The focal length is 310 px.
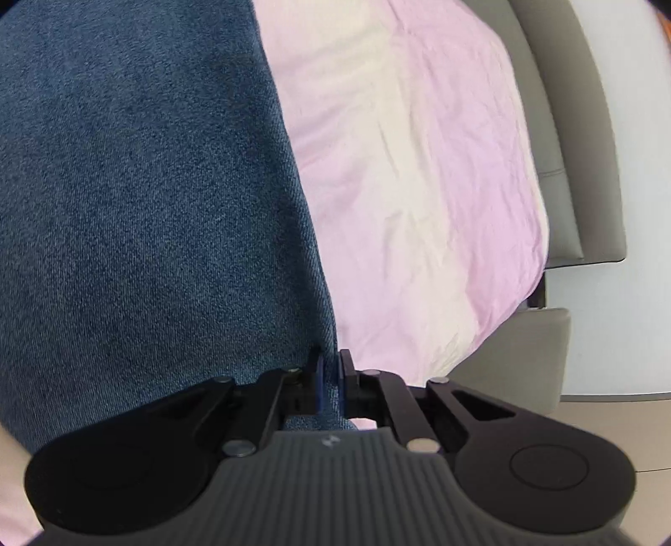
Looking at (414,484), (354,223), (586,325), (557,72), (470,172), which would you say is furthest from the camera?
(586,325)

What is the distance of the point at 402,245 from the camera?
0.333 m

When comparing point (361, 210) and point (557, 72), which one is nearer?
point (361, 210)

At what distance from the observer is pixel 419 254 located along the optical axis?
36.2 cm

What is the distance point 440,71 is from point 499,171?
0.756ft

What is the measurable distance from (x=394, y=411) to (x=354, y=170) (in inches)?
9.95

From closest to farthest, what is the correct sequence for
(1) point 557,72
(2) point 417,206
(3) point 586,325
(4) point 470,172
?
(2) point 417,206, (4) point 470,172, (1) point 557,72, (3) point 586,325

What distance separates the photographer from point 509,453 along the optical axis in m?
0.050

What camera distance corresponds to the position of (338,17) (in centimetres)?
27.5

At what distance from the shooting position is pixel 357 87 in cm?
29.7

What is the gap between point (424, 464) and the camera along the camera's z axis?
5.1 cm

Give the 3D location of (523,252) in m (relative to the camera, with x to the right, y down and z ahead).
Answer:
(0.419, -0.066, 0.599)

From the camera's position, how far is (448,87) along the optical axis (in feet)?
1.480

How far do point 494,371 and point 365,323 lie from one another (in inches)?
28.41

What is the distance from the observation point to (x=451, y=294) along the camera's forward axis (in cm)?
43.0

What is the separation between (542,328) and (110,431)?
0.896 meters

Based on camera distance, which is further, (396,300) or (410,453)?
(396,300)

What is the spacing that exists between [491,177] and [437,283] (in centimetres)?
29.3

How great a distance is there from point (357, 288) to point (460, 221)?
296mm

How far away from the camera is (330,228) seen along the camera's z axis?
0.253 metres

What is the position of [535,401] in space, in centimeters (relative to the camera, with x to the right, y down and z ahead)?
(62.6, 36.8, 77.2)

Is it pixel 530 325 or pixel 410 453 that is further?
pixel 530 325

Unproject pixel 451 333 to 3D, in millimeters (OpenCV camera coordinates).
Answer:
(168, 73, 421)
